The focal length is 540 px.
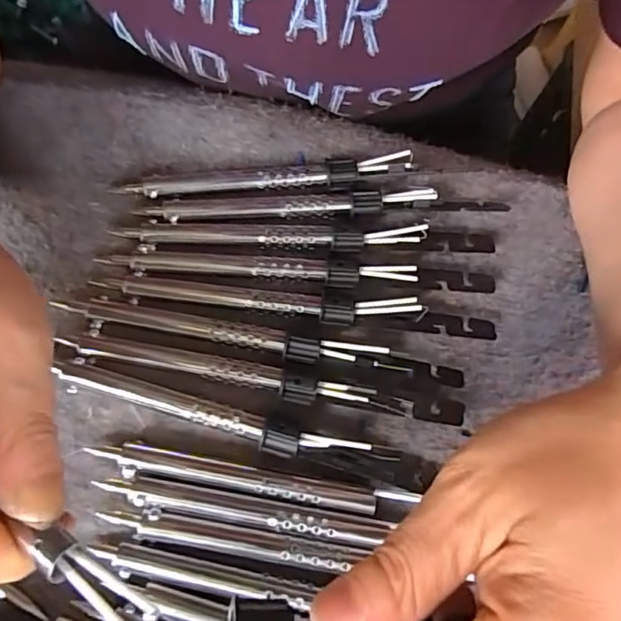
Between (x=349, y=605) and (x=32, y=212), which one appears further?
(x=32, y=212)

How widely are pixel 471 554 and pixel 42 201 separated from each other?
0.851 ft

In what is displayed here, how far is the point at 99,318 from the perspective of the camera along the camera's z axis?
0.848ft

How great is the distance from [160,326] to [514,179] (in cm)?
20.9

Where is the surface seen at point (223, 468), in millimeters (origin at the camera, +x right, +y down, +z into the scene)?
(-39, 70, 245)

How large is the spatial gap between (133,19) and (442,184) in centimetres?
18.8

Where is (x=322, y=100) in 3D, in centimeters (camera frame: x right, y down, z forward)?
(0.7, -11.8, 29.3)

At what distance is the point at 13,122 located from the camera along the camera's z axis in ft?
0.955

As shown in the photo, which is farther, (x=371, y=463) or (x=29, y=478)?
(x=371, y=463)

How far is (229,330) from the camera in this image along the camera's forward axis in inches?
10.03

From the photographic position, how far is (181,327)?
263mm

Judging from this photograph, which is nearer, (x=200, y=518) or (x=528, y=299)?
(x=200, y=518)

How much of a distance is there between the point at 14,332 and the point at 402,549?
137 mm

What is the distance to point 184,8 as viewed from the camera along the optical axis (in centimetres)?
24.6

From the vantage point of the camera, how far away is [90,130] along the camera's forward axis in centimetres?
29.3

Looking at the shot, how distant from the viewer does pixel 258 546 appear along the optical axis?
0.758ft

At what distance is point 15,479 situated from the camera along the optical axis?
16.2cm

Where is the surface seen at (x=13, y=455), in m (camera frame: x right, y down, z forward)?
(-0.089, 0.043, 0.164)

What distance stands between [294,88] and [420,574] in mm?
239

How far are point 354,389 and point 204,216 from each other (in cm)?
11.7

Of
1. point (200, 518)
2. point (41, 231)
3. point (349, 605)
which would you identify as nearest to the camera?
point (349, 605)

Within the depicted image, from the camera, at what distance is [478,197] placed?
0.295m

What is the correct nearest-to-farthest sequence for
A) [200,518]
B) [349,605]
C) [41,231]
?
[349,605] < [200,518] < [41,231]
